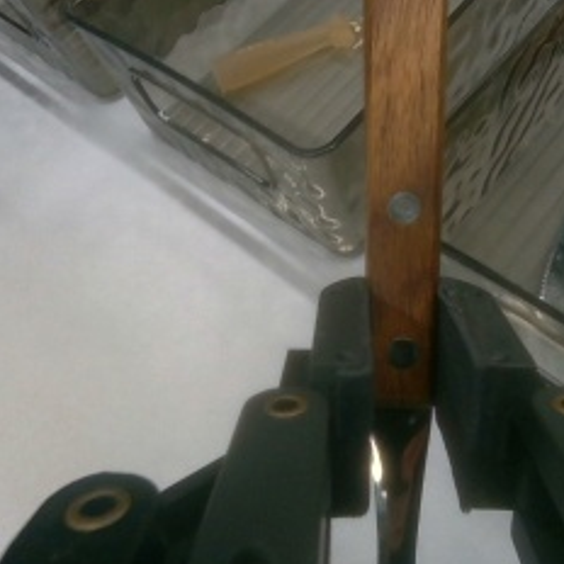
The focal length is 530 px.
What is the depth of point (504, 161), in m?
0.234
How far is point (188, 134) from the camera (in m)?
0.247
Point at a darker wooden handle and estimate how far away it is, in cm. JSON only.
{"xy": [416, 110], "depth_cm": 8.0}
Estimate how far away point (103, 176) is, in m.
0.286
